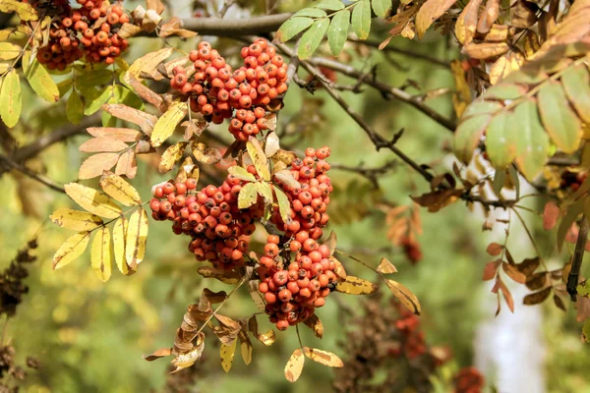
How much is the width of the yellow leaf at pixel 136,238? -> Probably around 1.4 centimeters.
How much is the width of the orange-red berry bunch at pixel 233,85? -> Probably around 7.8 centimeters.
How much is the width of the green leaf at pixel 530,140? -> Probably around 1.7 centimeters.
